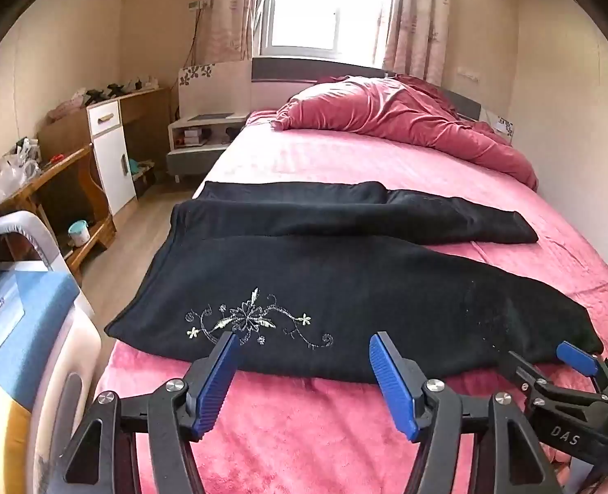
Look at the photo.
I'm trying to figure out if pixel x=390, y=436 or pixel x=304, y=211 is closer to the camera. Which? Of pixel x=390, y=436 and pixel x=304, y=211, the one in front from the camera's view is pixel x=390, y=436.
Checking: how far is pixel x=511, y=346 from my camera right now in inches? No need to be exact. Seen from the camera, pixel x=511, y=346 lies at a depth of 9in.
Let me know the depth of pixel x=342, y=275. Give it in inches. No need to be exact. The distance between the lens and pixel x=342, y=275 is 12in.
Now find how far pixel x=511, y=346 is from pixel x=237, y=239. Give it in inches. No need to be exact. The real-world distance between pixel x=237, y=239 and pixel x=511, y=346 is approximately 16in.
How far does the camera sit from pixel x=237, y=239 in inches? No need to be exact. Seen from the camera, pixel x=237, y=239 lies at a depth of 13in.
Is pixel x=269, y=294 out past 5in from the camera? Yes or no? yes
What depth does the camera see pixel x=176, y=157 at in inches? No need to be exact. The depth of pixel x=176, y=157 is 56in.
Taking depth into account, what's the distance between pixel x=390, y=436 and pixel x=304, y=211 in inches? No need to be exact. Taking depth into account, pixel x=390, y=436 and pixel x=304, y=211 are 12in apart.
